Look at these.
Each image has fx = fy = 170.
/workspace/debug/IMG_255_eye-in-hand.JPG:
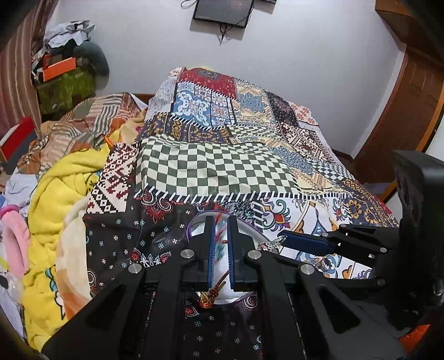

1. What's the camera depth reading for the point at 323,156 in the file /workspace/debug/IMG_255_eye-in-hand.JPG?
Somewhere near 56.5 centimeters.
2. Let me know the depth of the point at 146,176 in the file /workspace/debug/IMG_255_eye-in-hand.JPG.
I'd estimate 20.1 centimeters.
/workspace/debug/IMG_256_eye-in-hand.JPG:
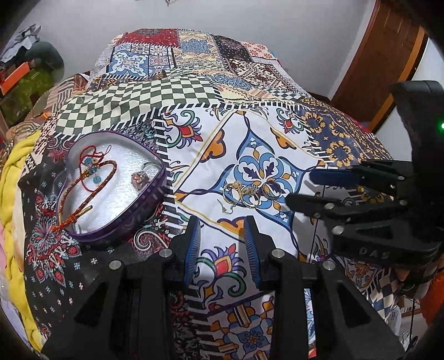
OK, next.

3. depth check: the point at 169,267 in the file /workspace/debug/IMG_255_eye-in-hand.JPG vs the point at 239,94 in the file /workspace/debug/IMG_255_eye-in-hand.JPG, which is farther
The point at 239,94 in the file /workspace/debug/IMG_255_eye-in-hand.JPG is the more distant one.
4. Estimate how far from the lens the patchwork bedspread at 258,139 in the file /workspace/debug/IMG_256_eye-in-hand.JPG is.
Roughly 18.9 centimeters from the viewpoint.
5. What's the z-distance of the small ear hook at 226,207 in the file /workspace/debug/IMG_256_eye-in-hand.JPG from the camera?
Depth: 15.0 centimeters.
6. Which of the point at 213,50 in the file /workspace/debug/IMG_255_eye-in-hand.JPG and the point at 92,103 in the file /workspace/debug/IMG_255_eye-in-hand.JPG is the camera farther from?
The point at 213,50 in the file /workspace/debug/IMG_255_eye-in-hand.JPG.
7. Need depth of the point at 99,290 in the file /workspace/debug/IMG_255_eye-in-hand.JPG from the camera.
Looks like 11.4 centimeters.
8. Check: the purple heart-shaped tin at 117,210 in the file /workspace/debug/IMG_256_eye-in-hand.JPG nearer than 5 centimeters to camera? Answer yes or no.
no
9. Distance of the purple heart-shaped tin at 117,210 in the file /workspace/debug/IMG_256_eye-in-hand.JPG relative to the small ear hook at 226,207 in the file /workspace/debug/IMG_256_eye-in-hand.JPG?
That's roughly 9.2 centimeters.
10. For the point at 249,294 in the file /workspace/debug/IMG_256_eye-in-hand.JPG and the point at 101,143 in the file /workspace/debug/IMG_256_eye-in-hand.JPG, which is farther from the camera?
The more distant is the point at 101,143 in the file /workspace/debug/IMG_256_eye-in-hand.JPG.
